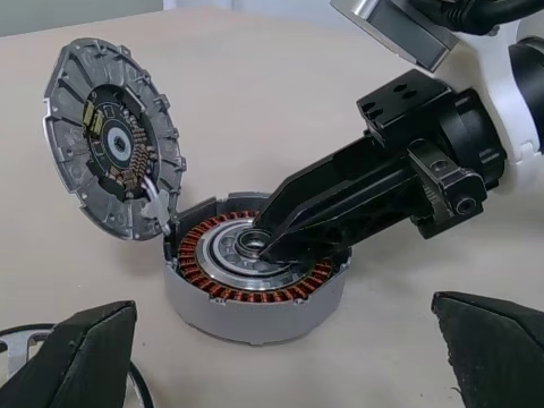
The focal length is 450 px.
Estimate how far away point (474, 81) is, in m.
0.166
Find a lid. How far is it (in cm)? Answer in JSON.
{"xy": [112, 135], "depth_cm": 19.7}
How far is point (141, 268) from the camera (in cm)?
23.9
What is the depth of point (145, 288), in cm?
22.8
